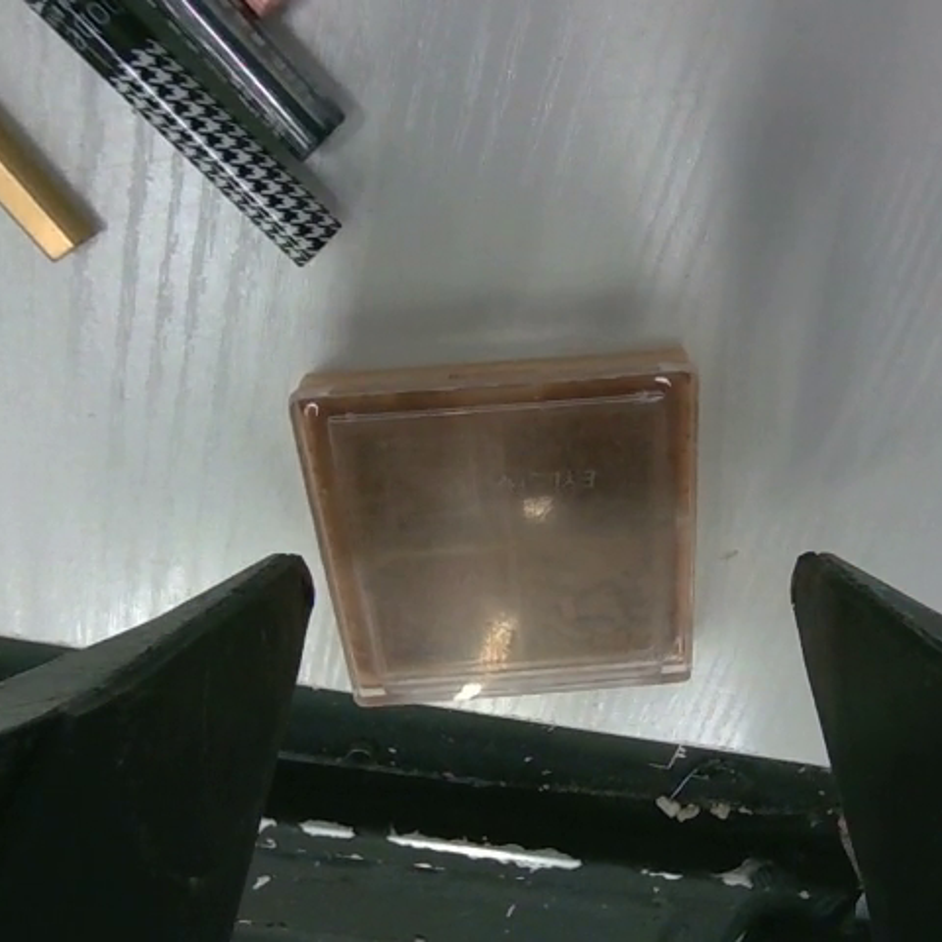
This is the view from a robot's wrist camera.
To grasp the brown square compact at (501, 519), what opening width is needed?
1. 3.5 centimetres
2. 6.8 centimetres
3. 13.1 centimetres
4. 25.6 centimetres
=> 2. 6.8 centimetres
